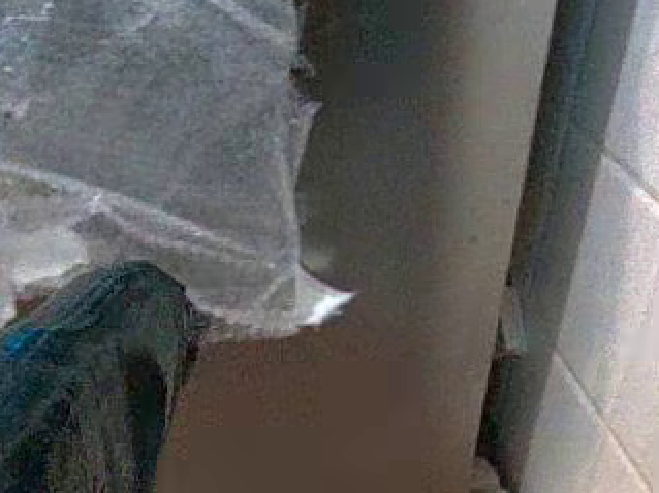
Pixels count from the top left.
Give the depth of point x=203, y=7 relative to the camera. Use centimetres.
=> 47.3 cm
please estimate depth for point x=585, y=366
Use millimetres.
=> 759 mm
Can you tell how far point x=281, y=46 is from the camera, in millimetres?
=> 512 mm
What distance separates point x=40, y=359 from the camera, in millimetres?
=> 74 mm
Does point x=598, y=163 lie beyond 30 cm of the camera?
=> yes
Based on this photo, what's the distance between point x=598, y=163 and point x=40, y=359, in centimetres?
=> 69.0 cm
